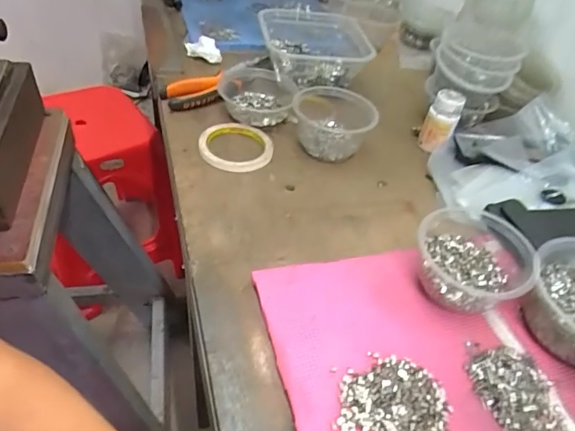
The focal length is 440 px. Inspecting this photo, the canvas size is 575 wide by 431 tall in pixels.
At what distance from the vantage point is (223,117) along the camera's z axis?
0.64 meters

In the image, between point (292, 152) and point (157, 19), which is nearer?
point (292, 152)

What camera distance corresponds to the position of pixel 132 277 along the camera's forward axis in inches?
38.32

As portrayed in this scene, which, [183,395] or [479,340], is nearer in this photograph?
[479,340]

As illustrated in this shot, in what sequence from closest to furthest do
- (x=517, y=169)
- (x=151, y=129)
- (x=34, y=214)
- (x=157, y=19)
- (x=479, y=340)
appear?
(x=479, y=340)
(x=34, y=214)
(x=517, y=169)
(x=157, y=19)
(x=151, y=129)

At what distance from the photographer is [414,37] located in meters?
0.91

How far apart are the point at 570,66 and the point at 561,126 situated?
13.6cm

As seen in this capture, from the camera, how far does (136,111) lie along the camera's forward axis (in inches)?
43.54

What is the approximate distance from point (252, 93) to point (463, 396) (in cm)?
50.1

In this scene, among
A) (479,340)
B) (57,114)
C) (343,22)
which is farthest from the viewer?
(343,22)

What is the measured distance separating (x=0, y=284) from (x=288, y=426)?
367 millimetres

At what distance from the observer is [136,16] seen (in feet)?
4.70

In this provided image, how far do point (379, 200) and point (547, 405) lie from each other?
29.4cm

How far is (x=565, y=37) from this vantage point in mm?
701

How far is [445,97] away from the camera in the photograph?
616mm

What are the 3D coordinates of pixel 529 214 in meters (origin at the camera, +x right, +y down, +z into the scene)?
(0.313, -0.001, 0.553)

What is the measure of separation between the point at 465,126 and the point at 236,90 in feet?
1.16

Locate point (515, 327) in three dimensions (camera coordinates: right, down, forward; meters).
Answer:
(0.233, 0.115, 0.432)

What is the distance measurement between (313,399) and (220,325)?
11.4cm

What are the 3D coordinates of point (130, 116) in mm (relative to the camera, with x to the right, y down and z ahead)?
(-374, -236, 1073)

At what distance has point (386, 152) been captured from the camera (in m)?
0.64

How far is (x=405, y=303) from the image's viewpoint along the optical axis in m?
0.43

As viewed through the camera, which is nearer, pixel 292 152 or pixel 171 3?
pixel 292 152
